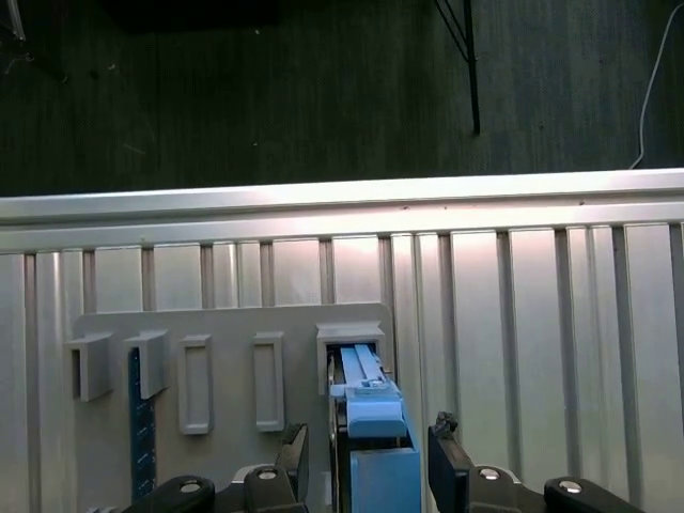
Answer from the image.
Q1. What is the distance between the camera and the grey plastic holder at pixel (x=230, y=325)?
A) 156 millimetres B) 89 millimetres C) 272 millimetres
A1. C

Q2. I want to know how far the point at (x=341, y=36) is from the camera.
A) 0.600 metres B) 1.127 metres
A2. B

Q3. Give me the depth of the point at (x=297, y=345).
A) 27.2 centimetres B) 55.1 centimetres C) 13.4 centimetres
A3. A

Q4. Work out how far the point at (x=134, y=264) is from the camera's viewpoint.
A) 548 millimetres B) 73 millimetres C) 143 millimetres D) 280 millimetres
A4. D

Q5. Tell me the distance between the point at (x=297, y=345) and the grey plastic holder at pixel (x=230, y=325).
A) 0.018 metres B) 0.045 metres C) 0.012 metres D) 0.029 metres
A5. B

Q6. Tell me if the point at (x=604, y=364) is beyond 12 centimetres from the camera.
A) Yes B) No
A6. A

